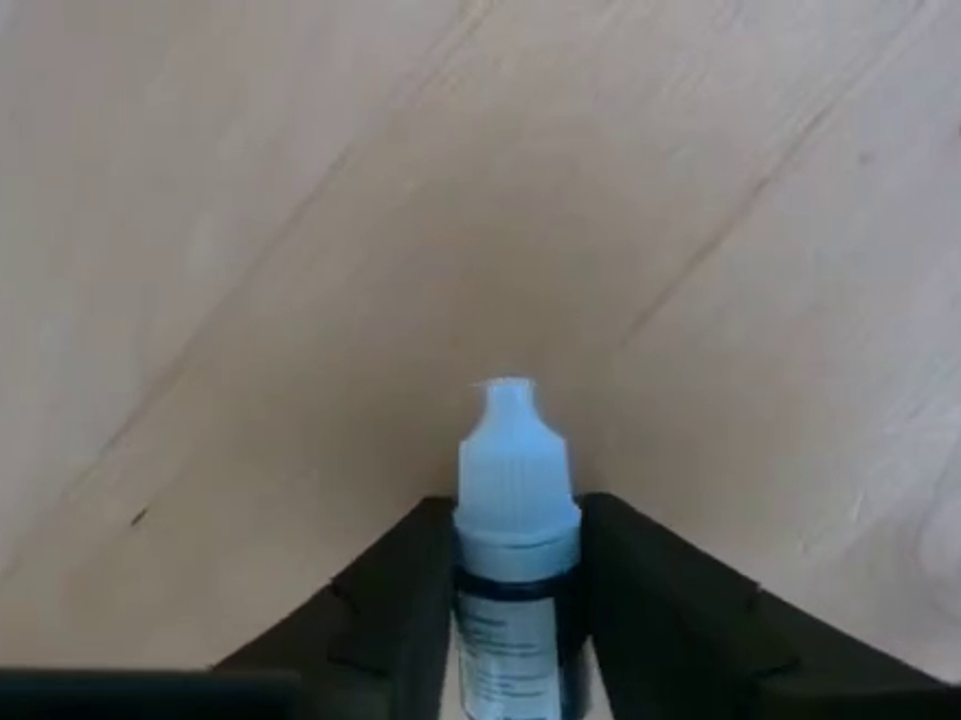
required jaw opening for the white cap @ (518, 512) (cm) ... 1.5
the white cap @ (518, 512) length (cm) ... 2.8
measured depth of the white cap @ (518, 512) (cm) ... 9.3
